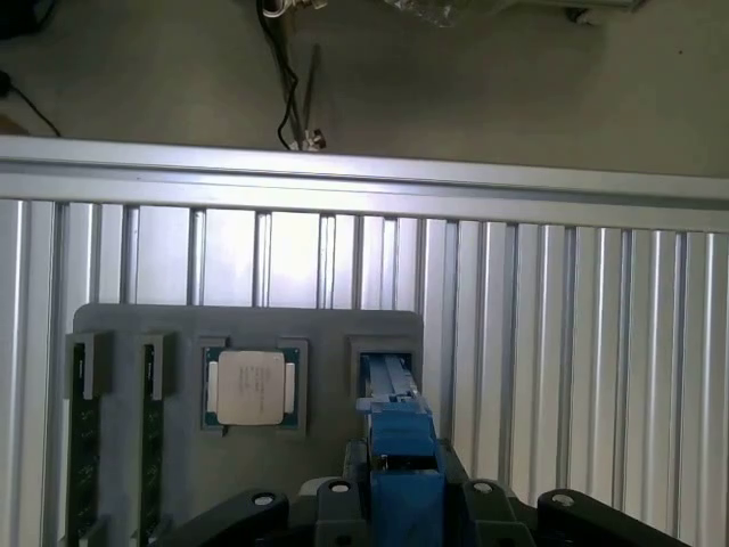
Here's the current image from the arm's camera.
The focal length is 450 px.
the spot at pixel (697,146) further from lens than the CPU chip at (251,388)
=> yes
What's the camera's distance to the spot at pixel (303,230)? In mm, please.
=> 276 millimeters
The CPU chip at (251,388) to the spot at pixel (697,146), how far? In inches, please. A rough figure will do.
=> 57 inches
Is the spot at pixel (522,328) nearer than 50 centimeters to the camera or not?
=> yes
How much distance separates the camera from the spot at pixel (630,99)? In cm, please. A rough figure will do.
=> 120 centimeters
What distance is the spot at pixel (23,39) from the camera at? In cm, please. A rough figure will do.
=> 104 centimeters
